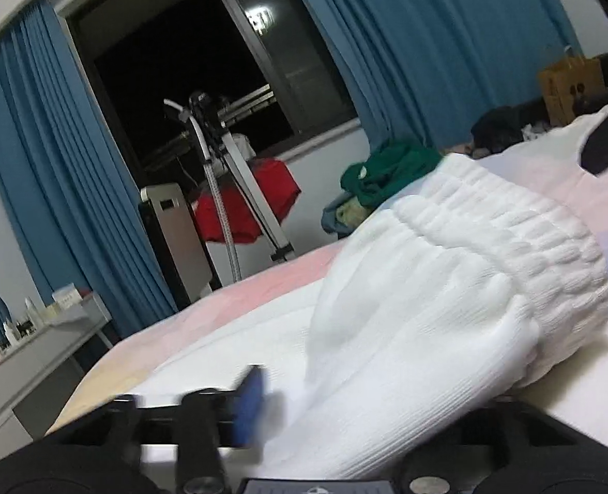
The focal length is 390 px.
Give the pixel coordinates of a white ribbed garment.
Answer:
[443,294]

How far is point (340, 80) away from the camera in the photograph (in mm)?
1758

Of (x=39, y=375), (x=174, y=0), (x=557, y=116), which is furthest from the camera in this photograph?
(x=174, y=0)

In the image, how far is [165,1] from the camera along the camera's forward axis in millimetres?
1725

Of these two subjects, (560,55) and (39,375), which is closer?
(39,375)

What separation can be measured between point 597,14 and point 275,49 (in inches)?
66.84

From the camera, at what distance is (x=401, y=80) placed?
1561 millimetres

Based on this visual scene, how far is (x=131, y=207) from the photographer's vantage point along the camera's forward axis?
5.637ft

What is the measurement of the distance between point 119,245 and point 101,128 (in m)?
0.592

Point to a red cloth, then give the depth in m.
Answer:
[278, 188], 1.391 m

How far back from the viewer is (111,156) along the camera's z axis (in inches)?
66.04

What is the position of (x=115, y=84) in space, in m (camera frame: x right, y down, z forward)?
(-1.051, -0.921, 1.848)

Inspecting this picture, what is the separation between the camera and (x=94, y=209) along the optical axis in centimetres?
171.3

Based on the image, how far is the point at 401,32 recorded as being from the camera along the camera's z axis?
151.3 centimetres

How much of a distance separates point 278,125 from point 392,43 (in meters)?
0.693

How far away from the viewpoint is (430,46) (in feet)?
4.994

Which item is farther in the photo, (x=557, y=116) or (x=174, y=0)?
(x=174, y=0)

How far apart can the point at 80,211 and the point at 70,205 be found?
0.067 metres

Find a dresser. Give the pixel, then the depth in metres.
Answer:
[19,367], 1.108 metres

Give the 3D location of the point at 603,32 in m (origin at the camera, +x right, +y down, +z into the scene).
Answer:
(1.515, -1.163, 1.322)
